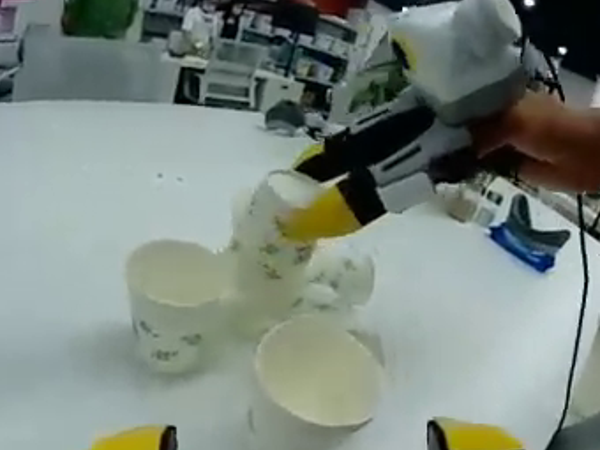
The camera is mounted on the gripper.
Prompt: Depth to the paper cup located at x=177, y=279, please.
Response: about 25.0 centimeters

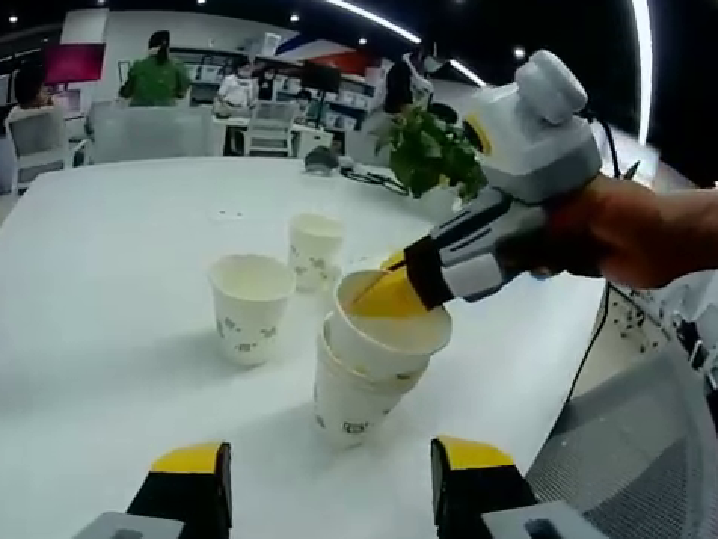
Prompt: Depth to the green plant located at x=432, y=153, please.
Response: about 75.4 centimeters

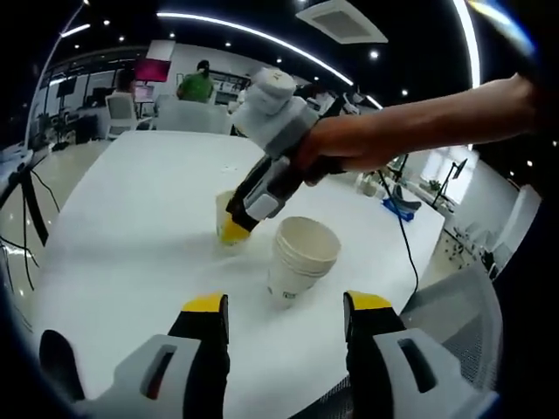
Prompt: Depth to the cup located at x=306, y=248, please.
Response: about 23.0 centimeters

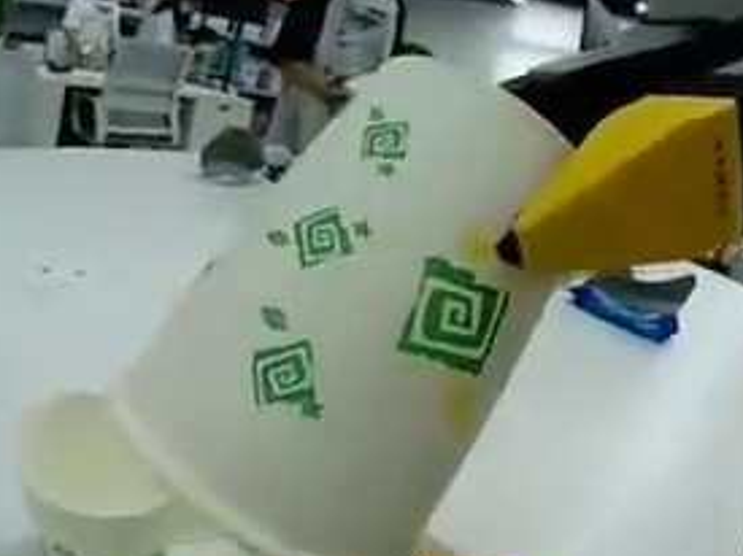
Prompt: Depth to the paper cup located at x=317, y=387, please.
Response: about 8.3 centimeters

